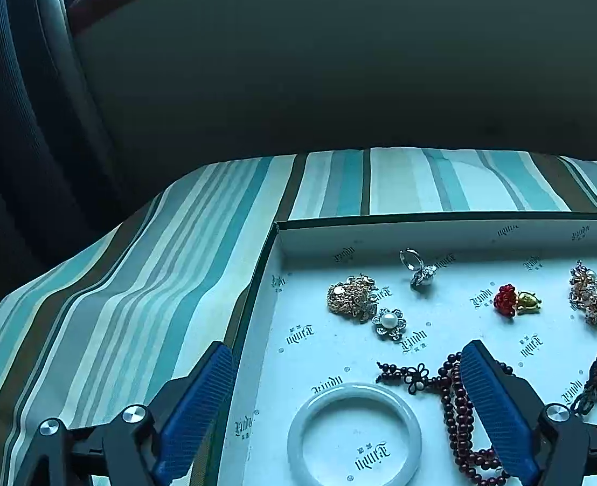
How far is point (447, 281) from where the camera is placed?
0.21m

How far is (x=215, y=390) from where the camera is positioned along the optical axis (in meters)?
0.09

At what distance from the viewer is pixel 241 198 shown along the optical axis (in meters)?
0.39

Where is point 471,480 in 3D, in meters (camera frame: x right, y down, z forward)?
(0.078, 0.114, 0.112)

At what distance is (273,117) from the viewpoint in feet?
2.08

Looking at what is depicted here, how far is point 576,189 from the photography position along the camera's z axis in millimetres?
285

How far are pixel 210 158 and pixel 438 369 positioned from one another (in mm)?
673

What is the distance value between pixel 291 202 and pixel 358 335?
19.3cm

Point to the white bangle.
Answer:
(354, 443)

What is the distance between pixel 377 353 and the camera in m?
0.19

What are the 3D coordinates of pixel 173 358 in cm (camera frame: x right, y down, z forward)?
(-9.2, 8.1, 21.6)

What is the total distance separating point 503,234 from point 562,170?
221 mm

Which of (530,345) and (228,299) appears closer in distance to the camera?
(530,345)

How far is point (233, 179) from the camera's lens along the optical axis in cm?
42.4

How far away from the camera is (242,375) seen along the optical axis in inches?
6.83

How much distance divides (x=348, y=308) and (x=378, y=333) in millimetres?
26

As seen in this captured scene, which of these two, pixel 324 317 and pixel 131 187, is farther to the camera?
pixel 131 187

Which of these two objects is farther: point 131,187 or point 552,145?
point 131,187

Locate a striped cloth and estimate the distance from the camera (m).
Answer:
(143,299), 0.265 m
